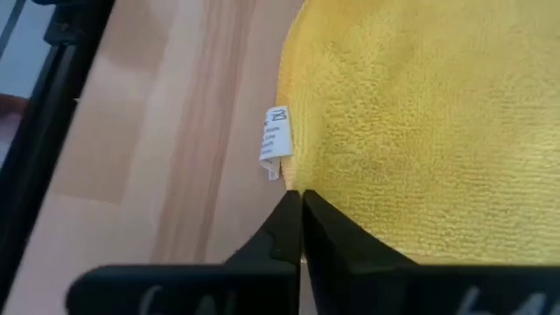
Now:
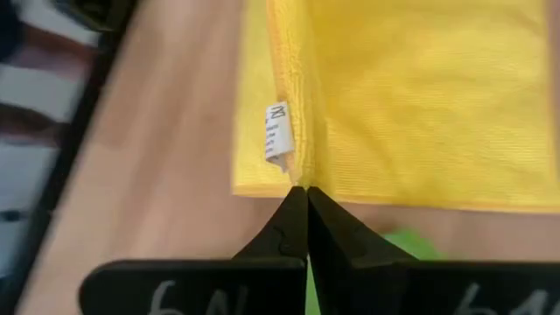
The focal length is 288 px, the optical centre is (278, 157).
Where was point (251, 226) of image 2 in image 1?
hidden
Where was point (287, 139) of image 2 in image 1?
moved
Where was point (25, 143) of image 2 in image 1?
out of view
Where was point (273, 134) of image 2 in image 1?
moved
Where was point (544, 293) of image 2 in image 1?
on the gripper
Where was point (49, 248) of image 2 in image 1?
out of view
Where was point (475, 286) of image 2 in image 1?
on the gripper
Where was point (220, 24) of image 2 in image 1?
out of view
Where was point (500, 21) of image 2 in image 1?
out of view
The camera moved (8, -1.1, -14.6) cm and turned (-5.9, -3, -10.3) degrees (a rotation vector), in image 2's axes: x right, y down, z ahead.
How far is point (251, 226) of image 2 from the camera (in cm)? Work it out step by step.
Same point in image 1: hidden, so can't triangulate
Estimated depth ≈ 22.6 cm
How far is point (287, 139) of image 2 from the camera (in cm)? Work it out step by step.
Same point in image 1: it moved, so can't triangulate
Estimated depth ≈ 12.5 cm
